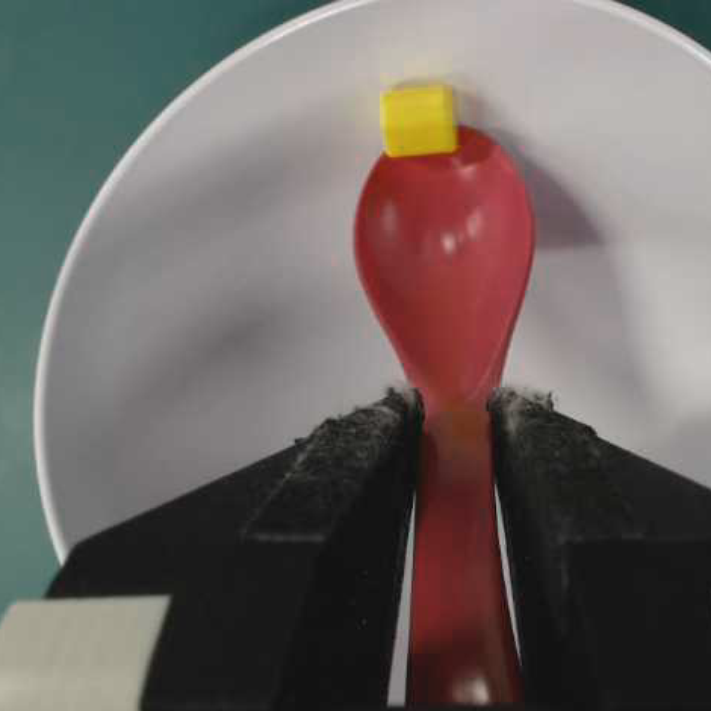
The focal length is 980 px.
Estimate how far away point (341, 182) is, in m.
0.223
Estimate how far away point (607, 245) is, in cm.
22.3
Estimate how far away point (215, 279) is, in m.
0.219
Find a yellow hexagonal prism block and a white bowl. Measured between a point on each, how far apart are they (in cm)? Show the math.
Yellow hexagonal prism block: pixel (418, 120), depth ≈ 19.6 cm
White bowl: pixel (704, 273), depth ≈ 20.7 cm
Offset across the image ≈ 6.6 cm
Depth offset = 20.7 - 19.6 = 1.1 cm
Straight-line distance = √(offset across the image² + depth offset²) = √(6.6² + 1.1²) = 6.7 cm
